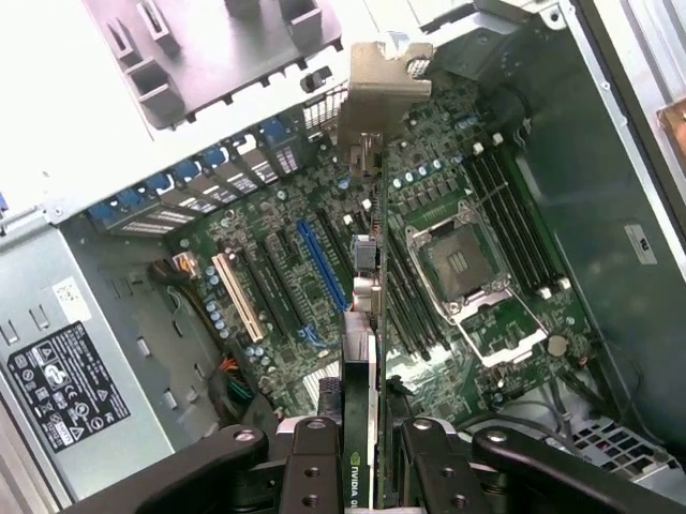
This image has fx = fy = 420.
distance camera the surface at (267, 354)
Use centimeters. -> 39.3cm
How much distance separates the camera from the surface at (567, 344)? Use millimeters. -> 400mm
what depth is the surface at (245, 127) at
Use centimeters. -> 24.2cm
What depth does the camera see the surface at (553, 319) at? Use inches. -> 15.8in
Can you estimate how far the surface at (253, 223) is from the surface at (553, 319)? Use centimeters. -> 30.0cm
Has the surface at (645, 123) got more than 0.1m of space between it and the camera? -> yes
